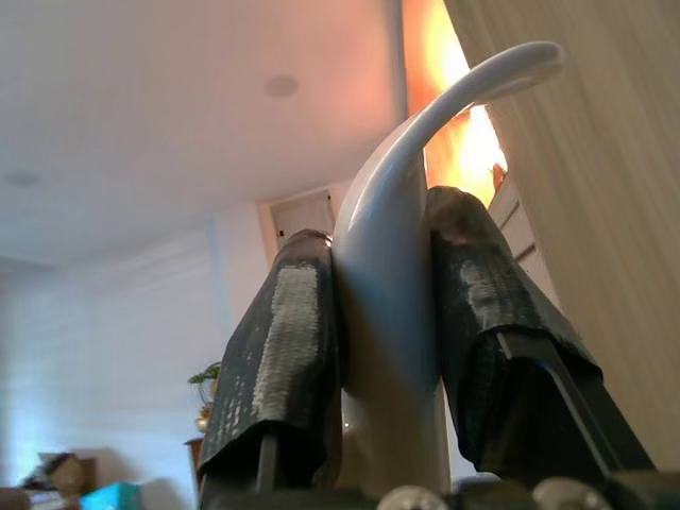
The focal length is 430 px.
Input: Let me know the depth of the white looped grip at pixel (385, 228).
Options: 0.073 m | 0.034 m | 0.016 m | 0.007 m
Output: 0.073 m
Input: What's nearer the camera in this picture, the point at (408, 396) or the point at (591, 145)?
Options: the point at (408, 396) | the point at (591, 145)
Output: the point at (408, 396)
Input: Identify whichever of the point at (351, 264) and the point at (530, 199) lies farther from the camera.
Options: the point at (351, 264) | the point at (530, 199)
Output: the point at (530, 199)
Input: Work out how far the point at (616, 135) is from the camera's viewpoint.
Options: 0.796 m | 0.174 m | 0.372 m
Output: 0.796 m
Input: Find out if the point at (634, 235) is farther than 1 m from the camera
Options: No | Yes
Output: No
